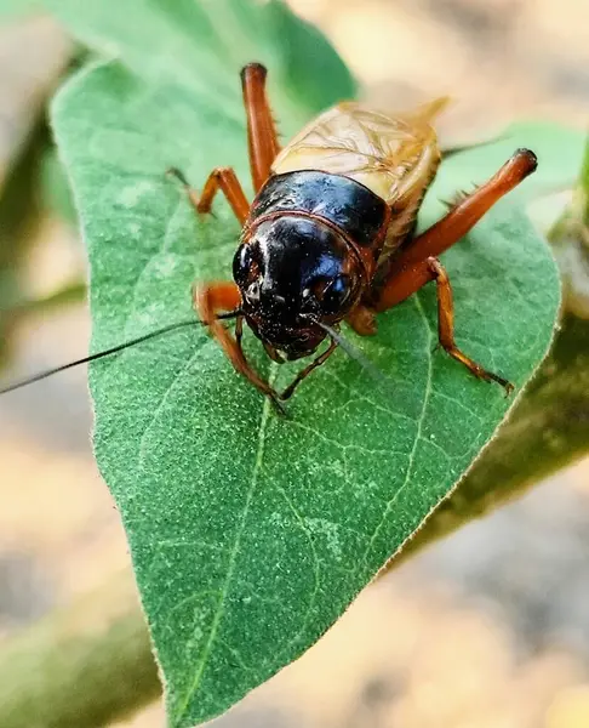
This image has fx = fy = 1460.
| sensor-to-insect at <335, 231> distance | 7.1 cm. |
